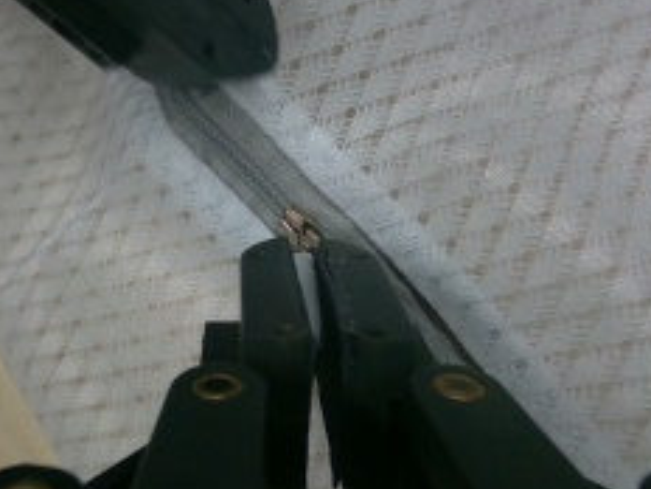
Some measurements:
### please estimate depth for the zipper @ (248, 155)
4.3 inches

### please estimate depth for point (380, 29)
4.9 inches

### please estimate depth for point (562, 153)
4.7 inches

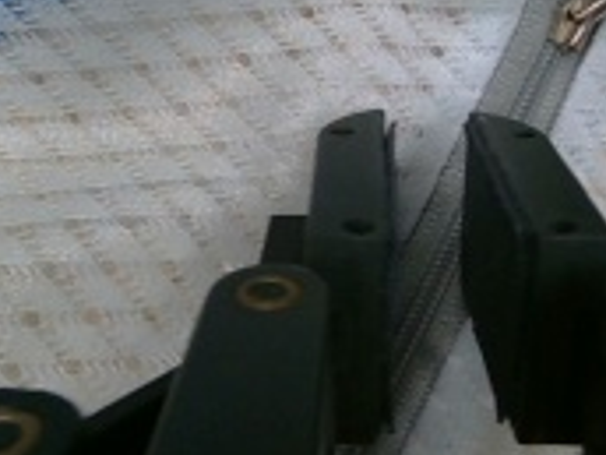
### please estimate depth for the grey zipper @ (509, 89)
4.3 inches

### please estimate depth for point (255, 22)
4.4 inches

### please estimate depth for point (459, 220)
4.1 inches

